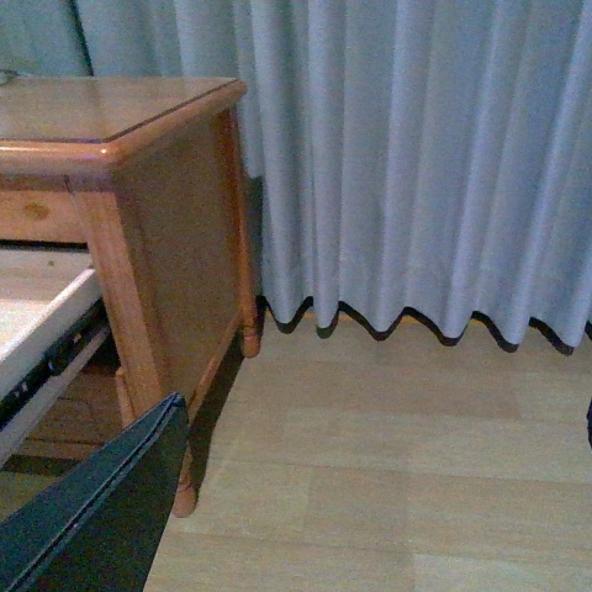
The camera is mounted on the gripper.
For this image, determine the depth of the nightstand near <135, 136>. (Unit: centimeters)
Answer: 43.1cm
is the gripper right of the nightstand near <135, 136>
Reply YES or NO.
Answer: YES
